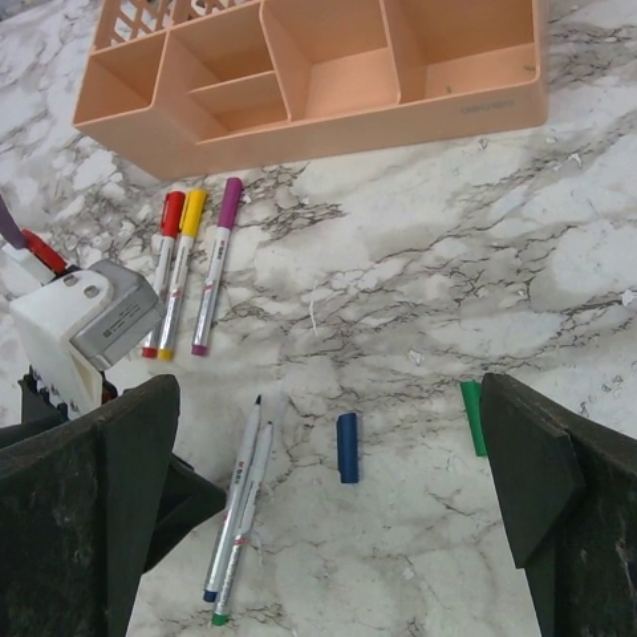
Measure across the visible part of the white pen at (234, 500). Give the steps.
Physical size: about 13.4 cm
Opposite edges: (209, 602), (261, 397)
Size in pixels = sqrt((261 - 209)^2 + (602 - 397)^2) = 211 px
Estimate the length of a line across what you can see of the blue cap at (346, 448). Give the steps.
Physical size: about 4.0 cm
Opposite edges: (346, 414), (348, 483)
Size in pixels = sqrt((348 - 346)^2 + (483 - 414)^2) = 69 px
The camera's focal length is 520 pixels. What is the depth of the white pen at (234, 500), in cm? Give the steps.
Depth = focal length * physical size / size in pixels = 520 * 13.4 / 211 = 33.0 cm
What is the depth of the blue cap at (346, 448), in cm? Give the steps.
Depth = focal length * physical size / size in pixels = 520 * 4.0 / 69 = 30.1 cm
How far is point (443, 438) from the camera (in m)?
0.301
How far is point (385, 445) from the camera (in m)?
0.315
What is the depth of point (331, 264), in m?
0.362
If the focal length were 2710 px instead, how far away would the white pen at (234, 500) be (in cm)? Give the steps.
Depth = focal length * physical size / size in pixels = 2710 * 13.4 / 211 = 172.1 cm
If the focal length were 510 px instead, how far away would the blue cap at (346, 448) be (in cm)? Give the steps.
Depth = focal length * physical size / size in pixels = 510 * 4.0 / 69 = 29.6 cm
